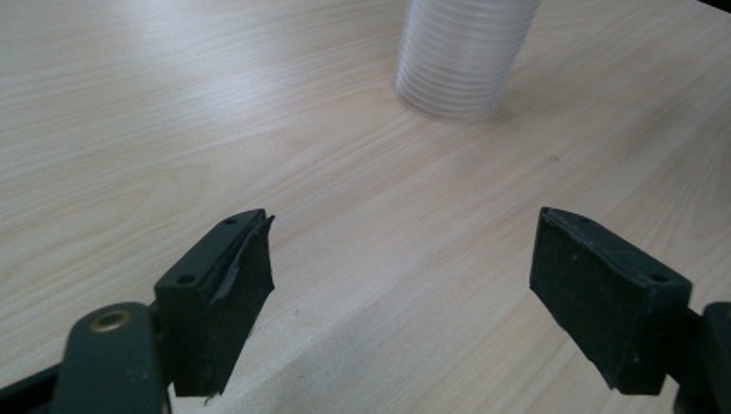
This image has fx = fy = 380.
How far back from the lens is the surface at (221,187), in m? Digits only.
0.185
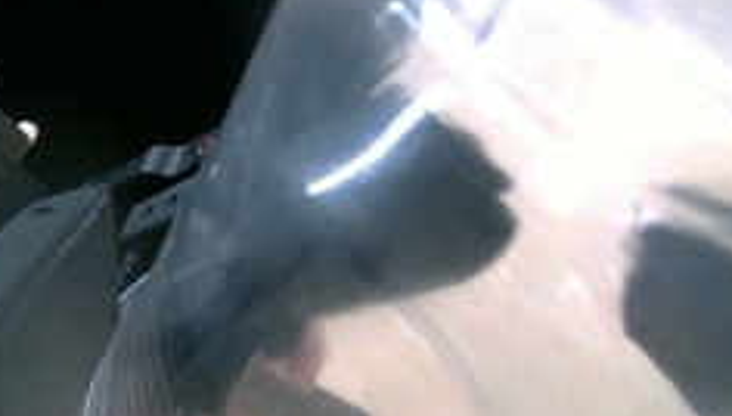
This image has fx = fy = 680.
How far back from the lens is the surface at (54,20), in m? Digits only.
0.936
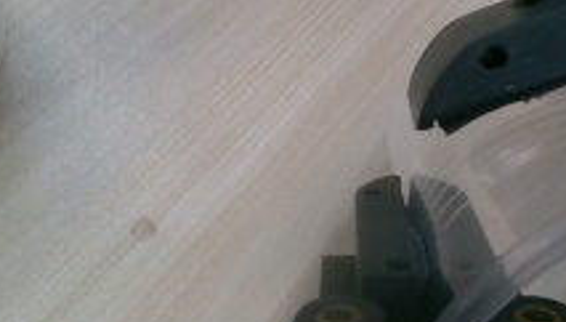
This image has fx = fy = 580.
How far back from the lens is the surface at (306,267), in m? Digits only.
0.173
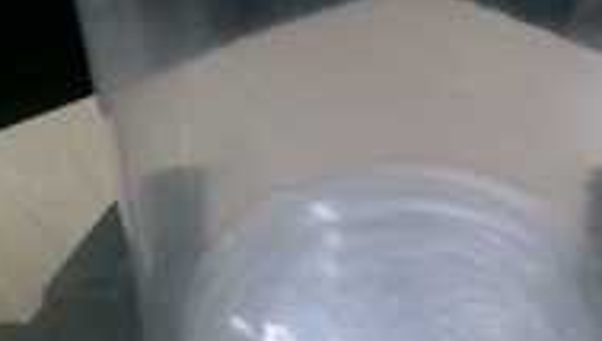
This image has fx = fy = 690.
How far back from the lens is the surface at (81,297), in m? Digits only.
0.073
